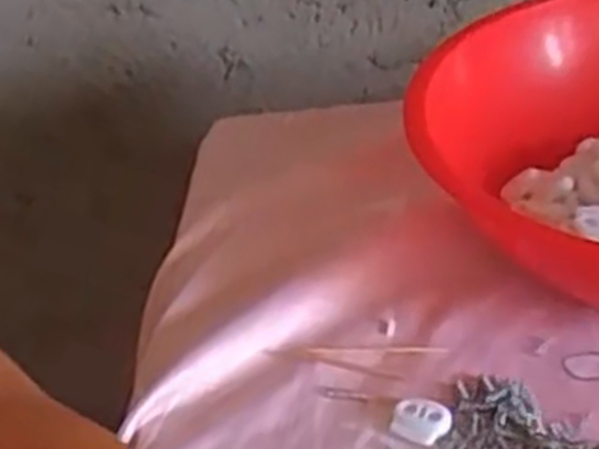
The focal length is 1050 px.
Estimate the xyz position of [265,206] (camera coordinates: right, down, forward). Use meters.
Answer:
(-0.016, -0.009, 0.536)

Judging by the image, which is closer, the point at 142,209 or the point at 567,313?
the point at 567,313

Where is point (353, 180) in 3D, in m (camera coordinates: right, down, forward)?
(0.028, -0.023, 0.543)

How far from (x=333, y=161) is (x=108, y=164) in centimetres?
34.5

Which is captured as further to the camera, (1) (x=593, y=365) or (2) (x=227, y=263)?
(2) (x=227, y=263)

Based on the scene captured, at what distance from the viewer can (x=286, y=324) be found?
1.493ft

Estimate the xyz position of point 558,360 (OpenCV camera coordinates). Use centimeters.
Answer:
(10.5, 5.6, 41.8)

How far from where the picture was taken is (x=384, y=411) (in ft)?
1.342

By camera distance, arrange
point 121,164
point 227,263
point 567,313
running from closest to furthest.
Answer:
point 567,313 → point 227,263 → point 121,164

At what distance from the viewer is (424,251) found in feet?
1.585

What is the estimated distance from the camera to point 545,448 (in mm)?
379

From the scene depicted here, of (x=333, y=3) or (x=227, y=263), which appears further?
(x=333, y=3)

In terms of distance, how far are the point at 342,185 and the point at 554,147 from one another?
11.0cm

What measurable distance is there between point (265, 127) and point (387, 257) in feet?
0.496

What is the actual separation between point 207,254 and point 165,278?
23 millimetres

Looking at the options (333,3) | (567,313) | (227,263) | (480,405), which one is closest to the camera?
(480,405)

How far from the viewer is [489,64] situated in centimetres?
49.6

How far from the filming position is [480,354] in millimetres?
427

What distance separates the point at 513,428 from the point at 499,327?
0.059m

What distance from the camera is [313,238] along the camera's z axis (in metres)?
0.505

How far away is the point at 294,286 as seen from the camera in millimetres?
472

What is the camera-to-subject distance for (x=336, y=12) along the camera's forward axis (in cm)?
78.7

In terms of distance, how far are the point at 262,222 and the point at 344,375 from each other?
0.117 m
